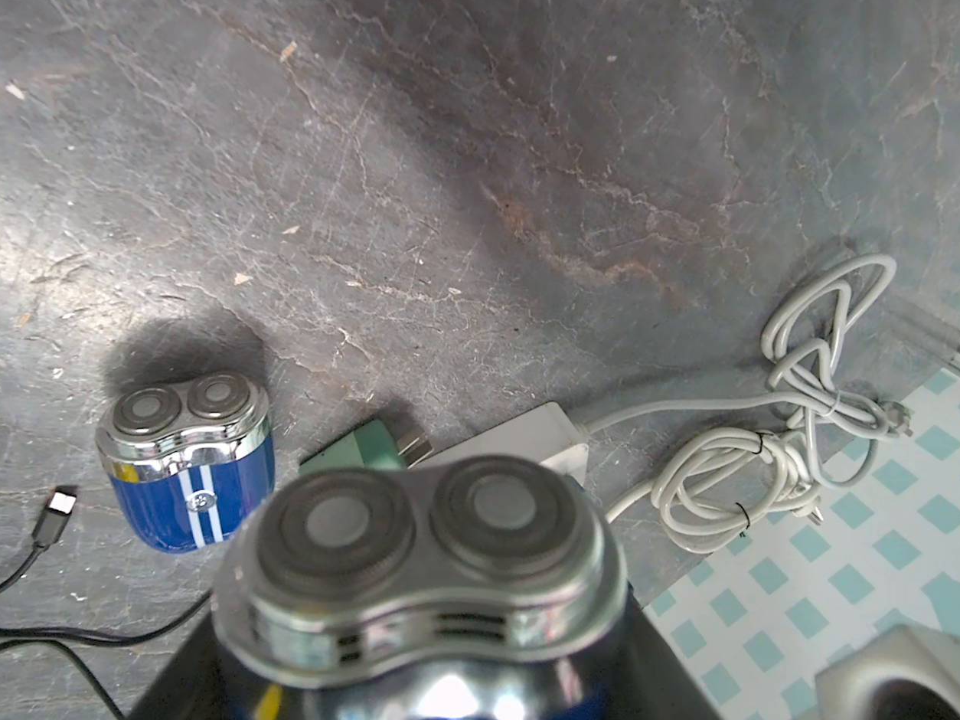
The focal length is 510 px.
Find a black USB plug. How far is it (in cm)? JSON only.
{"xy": [52, 520], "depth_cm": 19.7}
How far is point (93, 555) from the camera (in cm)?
22.3
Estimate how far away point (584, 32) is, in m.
0.183
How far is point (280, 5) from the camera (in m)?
0.142
